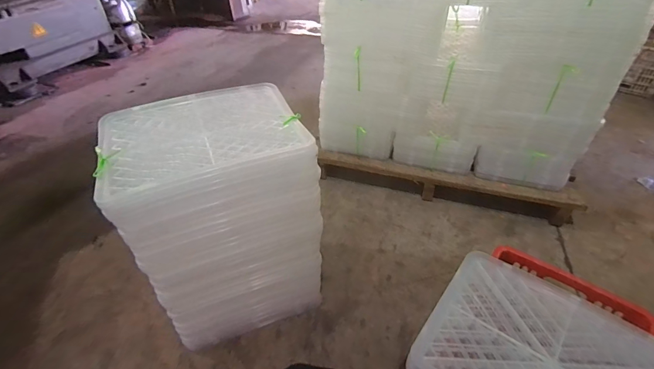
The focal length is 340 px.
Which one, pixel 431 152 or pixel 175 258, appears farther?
pixel 431 152

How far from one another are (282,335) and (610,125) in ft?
6.275

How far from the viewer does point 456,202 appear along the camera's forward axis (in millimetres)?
1405

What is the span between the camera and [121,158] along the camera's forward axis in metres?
0.673

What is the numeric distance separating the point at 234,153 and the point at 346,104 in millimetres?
725

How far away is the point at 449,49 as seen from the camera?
1.206 m

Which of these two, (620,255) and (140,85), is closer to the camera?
(620,255)

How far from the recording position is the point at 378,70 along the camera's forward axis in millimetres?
1203

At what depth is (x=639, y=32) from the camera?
0.931m

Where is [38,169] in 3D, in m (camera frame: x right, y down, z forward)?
(-1.454, -0.074, 1.708)

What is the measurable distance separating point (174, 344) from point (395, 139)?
1027 mm

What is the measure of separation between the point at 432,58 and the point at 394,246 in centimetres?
66.3

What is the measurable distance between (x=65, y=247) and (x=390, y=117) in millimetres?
1369

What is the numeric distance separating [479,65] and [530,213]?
1.965ft

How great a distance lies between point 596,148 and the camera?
5.454ft

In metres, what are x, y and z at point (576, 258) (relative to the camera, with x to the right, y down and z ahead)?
(0.867, 0.256, 1.192)

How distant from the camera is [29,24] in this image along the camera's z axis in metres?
2.081

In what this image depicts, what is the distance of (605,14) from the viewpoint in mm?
922

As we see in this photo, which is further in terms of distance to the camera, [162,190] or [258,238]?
[258,238]

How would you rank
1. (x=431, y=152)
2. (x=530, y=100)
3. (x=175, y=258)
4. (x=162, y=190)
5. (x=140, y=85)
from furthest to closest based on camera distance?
(x=140, y=85) > (x=431, y=152) > (x=530, y=100) > (x=175, y=258) > (x=162, y=190)

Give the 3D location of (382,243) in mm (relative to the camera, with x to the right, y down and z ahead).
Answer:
(203, 217, 1254)

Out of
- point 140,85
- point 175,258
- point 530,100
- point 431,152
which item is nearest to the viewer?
point 175,258

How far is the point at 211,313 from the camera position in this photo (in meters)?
0.908
